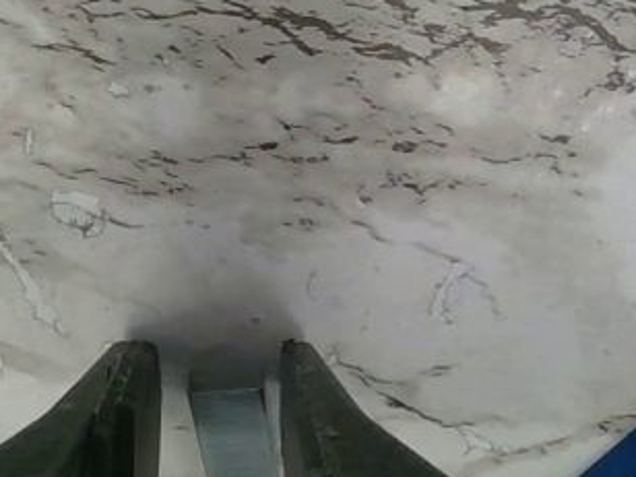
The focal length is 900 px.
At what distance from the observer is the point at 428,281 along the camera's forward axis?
5.62 inches

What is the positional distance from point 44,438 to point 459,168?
6.9 cm

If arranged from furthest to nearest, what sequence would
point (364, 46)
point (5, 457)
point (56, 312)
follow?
point (56, 312) → point (364, 46) → point (5, 457)

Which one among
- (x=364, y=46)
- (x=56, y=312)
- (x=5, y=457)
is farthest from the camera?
(x=56, y=312)

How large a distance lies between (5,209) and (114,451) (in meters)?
0.050

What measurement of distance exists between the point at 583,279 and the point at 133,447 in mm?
75

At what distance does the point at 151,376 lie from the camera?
0.435ft

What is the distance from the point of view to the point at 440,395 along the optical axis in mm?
156

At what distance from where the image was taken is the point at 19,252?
13.7 centimetres

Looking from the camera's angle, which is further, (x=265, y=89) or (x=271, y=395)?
(x=271, y=395)

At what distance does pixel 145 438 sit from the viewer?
124mm

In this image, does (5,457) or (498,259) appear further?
(498,259)

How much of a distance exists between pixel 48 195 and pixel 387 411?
0.069 metres

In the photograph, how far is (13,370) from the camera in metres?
0.150

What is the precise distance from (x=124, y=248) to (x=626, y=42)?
78 mm

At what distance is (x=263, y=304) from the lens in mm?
144

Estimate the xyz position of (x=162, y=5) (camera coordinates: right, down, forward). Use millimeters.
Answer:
(-21, -31, 117)

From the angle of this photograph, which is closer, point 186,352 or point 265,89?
point 265,89

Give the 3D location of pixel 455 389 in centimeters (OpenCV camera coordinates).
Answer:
(2.3, 2.6, 15.5)

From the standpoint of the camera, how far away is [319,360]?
0.130 metres

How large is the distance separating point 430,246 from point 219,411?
47 mm

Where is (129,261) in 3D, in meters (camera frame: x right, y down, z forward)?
(-0.030, 0.004, 0.139)

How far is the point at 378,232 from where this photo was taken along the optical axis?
5.42 inches
